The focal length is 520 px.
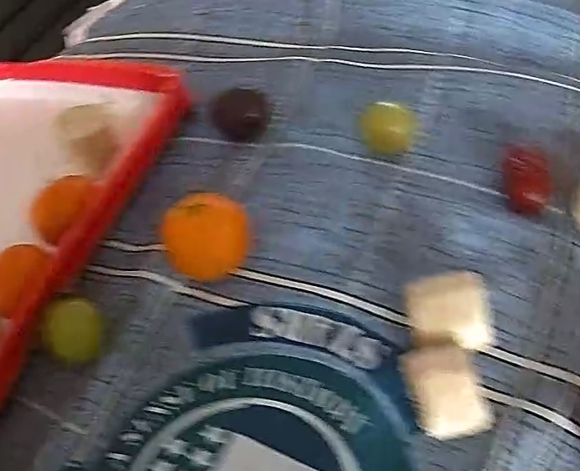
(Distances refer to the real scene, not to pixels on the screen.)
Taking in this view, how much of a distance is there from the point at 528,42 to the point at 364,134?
124 mm

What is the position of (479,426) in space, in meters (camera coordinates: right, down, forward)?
(0.062, 0.056, 0.148)

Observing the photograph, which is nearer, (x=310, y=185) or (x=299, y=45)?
(x=310, y=185)

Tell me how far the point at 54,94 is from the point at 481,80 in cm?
26.2

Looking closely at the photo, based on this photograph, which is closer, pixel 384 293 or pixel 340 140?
pixel 384 293

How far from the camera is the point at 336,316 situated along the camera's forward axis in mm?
184

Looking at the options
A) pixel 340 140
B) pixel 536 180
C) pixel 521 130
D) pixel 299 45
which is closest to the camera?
pixel 536 180

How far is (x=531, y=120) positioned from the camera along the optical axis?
0.21 meters

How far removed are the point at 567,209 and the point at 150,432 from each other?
18.4cm

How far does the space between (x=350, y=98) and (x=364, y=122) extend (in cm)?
3.9

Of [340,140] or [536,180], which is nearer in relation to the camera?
[536,180]

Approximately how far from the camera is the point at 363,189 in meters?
0.21

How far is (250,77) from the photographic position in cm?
28.5

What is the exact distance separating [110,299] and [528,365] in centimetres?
17.1

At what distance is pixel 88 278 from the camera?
0.23 metres

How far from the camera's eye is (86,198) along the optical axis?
0.720ft

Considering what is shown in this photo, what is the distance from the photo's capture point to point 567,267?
172 mm

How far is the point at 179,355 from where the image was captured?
0.19m

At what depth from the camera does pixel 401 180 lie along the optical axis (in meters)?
0.21

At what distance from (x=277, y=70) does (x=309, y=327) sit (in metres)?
0.16

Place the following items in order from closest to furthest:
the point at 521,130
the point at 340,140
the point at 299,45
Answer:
the point at 521,130, the point at 340,140, the point at 299,45

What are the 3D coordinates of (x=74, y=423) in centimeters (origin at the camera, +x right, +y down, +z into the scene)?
(-8.5, 7.3, 18.1)

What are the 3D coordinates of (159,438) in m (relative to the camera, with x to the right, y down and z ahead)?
(-0.046, 0.073, 0.170)
